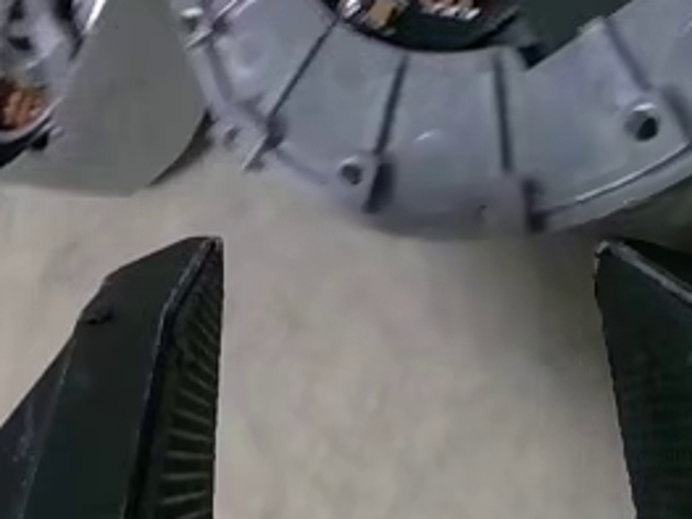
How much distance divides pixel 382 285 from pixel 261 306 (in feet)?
0.092

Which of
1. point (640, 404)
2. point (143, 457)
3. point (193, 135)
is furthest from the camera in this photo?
point (193, 135)

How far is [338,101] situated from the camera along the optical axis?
4.96 inches

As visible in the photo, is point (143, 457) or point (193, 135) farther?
point (193, 135)

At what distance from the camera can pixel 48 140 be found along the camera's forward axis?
16.5cm

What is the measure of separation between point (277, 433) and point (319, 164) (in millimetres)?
51

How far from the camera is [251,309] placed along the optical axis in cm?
16.9

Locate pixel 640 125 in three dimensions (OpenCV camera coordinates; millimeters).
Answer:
(29, -13, 104)

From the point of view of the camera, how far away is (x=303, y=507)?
15.5 cm

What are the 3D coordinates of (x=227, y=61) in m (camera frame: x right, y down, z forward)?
(-0.016, -0.026, 0.136)

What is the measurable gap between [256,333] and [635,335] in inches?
3.21

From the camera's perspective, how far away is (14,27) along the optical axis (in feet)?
0.565

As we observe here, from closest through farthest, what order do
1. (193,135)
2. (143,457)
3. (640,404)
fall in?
(143,457) → (640,404) → (193,135)

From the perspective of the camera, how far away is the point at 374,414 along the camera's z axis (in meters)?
0.145

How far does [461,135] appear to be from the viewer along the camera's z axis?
11.6cm

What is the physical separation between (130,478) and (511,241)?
71 millimetres

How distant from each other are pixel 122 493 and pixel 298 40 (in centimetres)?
7.8

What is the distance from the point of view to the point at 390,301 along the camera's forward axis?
14.5 cm

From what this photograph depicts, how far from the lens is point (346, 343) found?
151 mm

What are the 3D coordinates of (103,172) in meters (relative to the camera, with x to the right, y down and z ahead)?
(-0.043, -0.015, 0.179)

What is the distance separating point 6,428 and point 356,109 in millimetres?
65
